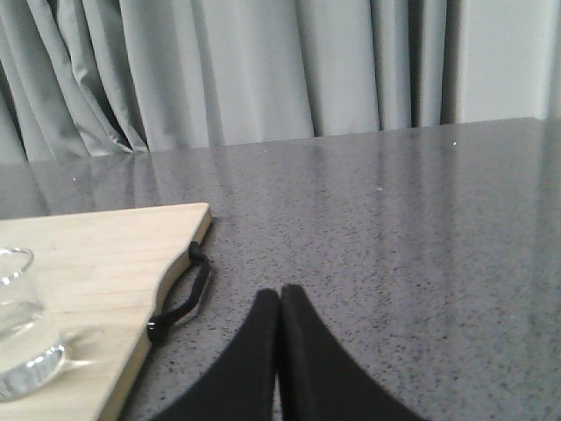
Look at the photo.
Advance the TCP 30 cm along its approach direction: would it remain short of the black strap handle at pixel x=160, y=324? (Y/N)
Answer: N
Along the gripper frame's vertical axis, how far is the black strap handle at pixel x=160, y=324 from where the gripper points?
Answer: down 9.3 cm
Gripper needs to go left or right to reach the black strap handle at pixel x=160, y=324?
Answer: left
